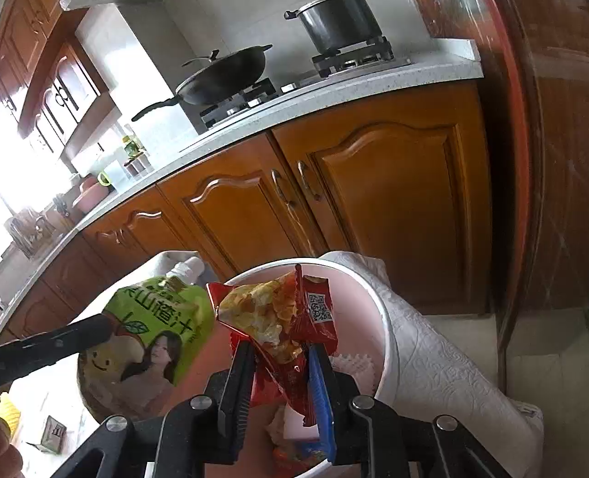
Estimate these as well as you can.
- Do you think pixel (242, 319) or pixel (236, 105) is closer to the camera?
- Pixel (242, 319).
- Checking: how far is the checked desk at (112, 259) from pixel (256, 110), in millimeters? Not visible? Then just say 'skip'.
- skip
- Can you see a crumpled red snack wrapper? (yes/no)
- Yes.
